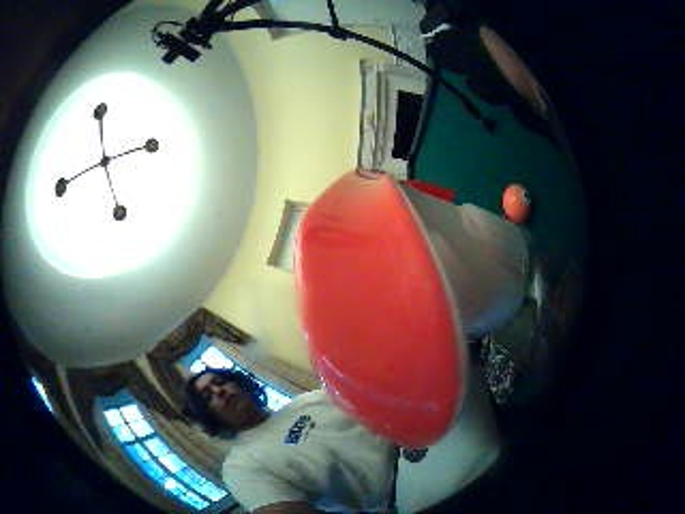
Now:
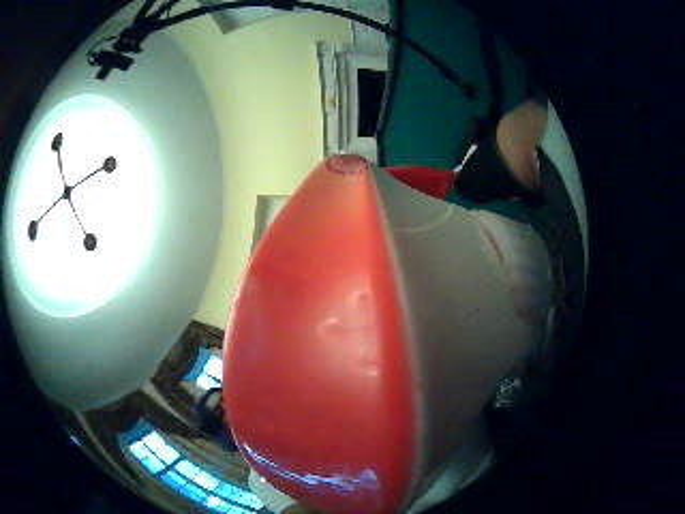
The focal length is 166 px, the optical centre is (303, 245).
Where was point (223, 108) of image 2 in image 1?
[266, 111]
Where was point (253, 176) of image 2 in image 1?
[286, 181]
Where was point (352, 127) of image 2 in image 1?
[387, 146]
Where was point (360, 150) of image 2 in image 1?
[392, 170]
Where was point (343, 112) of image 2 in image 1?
[380, 128]
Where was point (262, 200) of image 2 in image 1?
[289, 205]
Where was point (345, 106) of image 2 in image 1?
[383, 122]
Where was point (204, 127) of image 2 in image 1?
[245, 126]
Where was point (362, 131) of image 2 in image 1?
[396, 151]
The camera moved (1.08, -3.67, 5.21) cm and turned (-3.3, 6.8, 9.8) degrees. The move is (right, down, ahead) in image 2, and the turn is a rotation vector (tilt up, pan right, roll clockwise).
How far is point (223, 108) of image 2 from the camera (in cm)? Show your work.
Match in image 1: (266, 111)
Lens distortion: too large to triangulate
Depth by eye ≈ 239.8 cm
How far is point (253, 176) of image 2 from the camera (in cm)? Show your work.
Match in image 1: (286, 181)
Lens distortion: small
With the camera's turn undone = (286, 181) rotated by (3.3, -6.8, -9.8) degrees = (253, 174)
Disparity in y = 174 − 176 = -2 px, too small to triangulate
Depth by eye ≈ 317.4 cm
